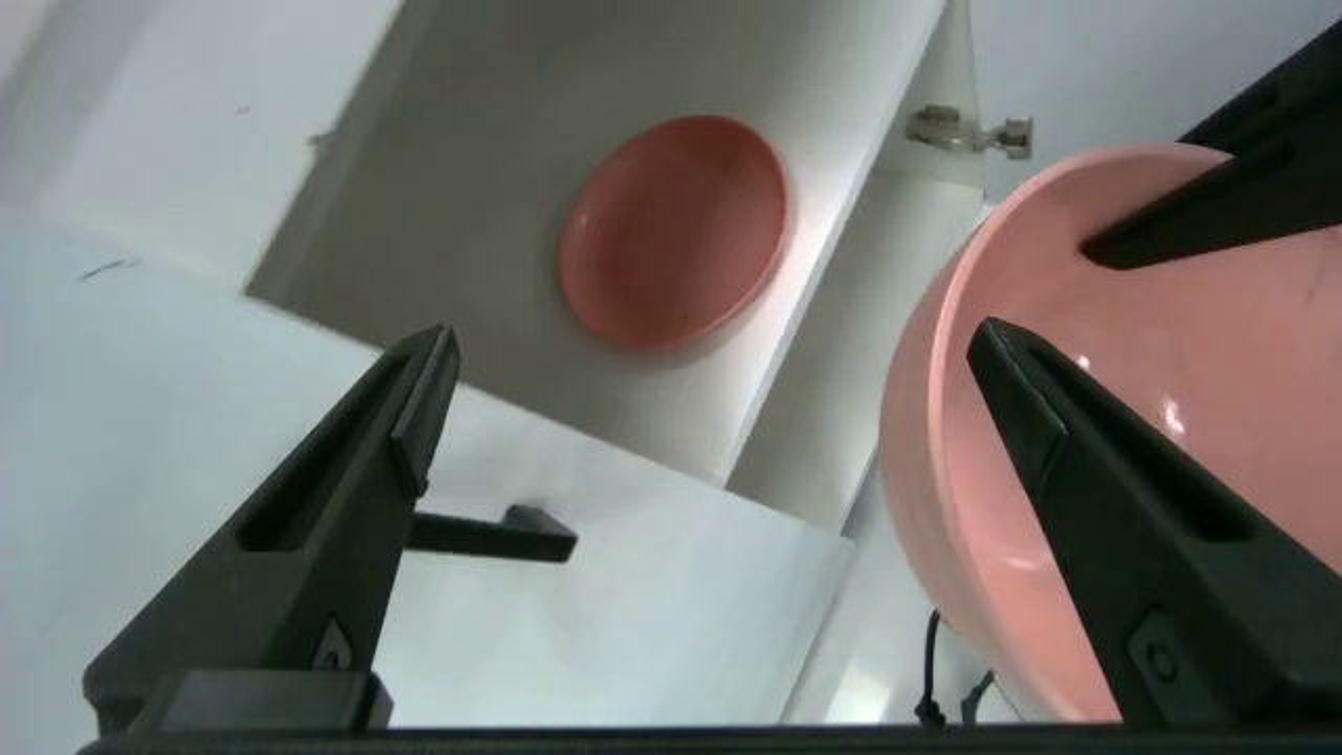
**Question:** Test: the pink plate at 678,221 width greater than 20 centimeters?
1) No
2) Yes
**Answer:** 1

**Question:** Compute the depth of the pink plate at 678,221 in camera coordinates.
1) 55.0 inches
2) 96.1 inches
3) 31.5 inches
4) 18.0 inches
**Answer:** 4

